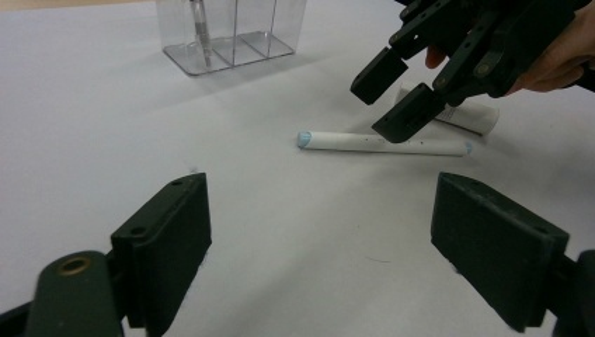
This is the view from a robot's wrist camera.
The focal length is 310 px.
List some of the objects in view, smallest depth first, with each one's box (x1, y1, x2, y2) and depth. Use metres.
- white marker: [298, 132, 472, 156], 0.223 m
- clear plastic organizer: [156, 0, 306, 76], 0.245 m
- silver pen: [189, 0, 212, 67], 0.247 m

